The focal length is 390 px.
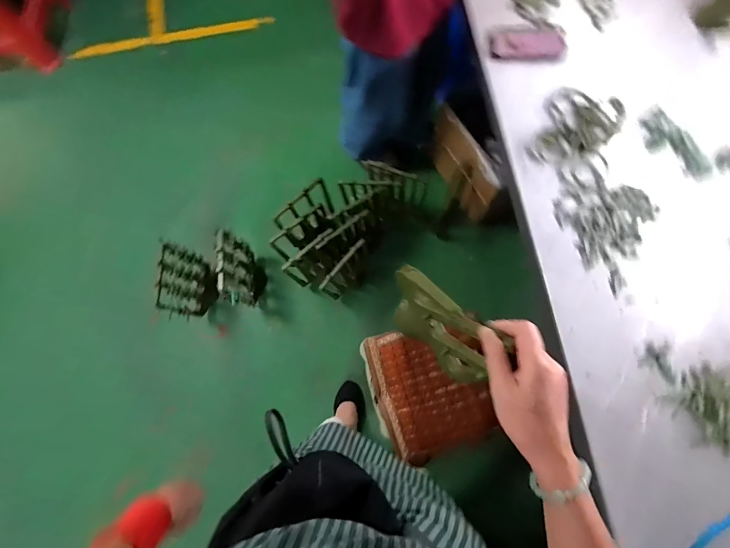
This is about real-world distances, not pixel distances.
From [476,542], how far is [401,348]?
436mm

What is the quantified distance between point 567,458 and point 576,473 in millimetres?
13

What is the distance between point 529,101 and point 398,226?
69.9 cm

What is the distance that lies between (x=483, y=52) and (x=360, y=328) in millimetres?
988

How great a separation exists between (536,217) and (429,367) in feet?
1.352

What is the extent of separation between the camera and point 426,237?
4.748ft

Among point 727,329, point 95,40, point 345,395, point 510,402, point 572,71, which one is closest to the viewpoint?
point 510,402

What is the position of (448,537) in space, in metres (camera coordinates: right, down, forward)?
(0.111, 0.352, 0.521)

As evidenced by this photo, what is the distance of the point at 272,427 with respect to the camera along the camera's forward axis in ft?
1.678

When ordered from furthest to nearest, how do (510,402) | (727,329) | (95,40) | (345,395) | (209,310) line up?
(95,40) > (209,310) > (345,395) > (727,329) > (510,402)

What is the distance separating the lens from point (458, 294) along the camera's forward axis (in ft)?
4.719

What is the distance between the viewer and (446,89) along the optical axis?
4.096 feet

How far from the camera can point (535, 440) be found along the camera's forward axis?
1.160 feet

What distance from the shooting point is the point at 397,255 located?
1473 mm

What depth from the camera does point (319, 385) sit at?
147.3cm

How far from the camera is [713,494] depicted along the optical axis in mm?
631

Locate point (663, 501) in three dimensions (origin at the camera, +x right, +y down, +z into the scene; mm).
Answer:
(483, 368, 632)

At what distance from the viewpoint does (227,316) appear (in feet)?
5.058

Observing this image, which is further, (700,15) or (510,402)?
(700,15)

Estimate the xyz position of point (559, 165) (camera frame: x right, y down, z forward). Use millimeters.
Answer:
(383, -213, 769)

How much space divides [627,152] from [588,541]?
743 mm

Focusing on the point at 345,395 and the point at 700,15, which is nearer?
the point at 700,15
